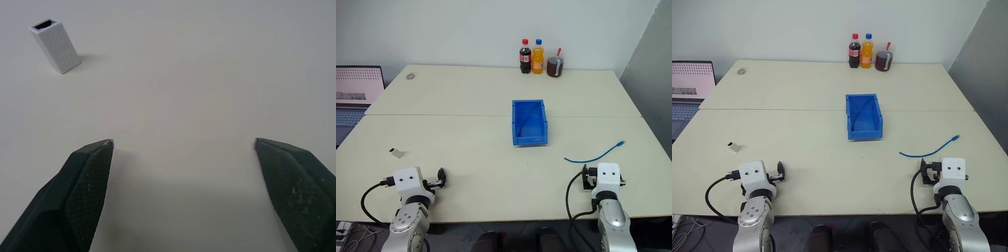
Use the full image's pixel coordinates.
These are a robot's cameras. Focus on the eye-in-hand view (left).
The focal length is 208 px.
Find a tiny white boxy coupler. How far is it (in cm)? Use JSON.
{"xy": [55, 46], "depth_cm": 14.3}
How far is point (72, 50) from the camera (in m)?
0.153
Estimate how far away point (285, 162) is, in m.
0.074
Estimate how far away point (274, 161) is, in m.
0.082
